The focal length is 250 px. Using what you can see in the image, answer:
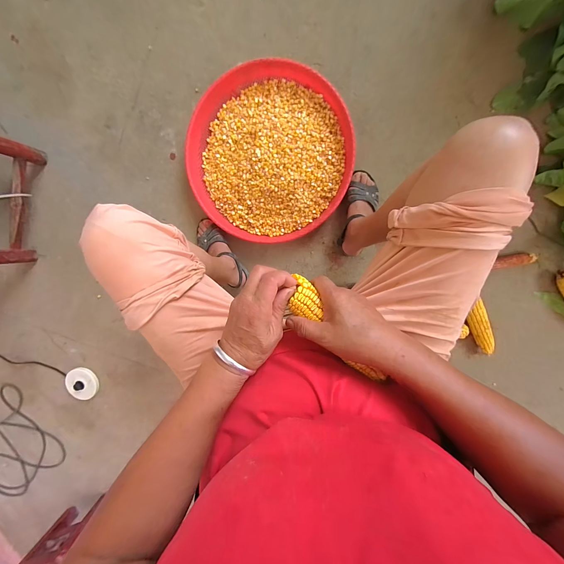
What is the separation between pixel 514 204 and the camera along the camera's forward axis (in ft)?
0.93

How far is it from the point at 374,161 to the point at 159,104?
668mm

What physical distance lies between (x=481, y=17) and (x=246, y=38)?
23.79 inches

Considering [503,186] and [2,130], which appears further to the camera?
[2,130]

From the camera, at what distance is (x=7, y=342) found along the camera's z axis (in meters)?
0.95

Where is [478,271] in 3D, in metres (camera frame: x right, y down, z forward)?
(0.244, -0.013, 0.313)

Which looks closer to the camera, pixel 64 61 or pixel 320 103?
pixel 320 103

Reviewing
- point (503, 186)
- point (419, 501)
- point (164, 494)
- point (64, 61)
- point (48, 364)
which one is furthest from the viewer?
point (48, 364)

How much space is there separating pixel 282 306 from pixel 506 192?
0.28 metres

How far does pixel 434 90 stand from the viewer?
2.143 ft

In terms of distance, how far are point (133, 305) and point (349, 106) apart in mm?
743

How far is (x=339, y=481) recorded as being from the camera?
181mm

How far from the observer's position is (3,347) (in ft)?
3.11

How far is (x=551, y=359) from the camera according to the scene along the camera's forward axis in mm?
759

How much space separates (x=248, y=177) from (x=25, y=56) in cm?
85.8

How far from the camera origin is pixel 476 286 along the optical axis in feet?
1.07

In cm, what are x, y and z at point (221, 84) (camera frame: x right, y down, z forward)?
(-16.4, -54.0, 68.9)

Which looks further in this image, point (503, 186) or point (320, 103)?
point (320, 103)

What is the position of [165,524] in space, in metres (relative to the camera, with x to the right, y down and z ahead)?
(-0.108, 0.226, 0.234)

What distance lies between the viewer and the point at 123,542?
8.57 inches

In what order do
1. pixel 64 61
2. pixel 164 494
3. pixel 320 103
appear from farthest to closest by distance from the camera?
1. pixel 64 61
2. pixel 320 103
3. pixel 164 494

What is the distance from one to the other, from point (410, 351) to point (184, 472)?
26.1 centimetres

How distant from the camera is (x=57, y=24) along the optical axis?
78.3cm
